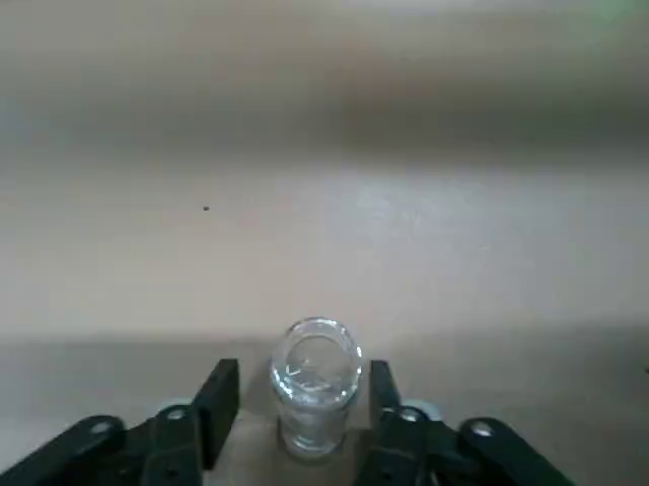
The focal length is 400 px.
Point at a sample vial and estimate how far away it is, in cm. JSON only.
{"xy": [314, 388], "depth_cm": 12.2}
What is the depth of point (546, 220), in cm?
22.2
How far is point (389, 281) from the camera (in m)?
0.20
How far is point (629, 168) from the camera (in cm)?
24.8
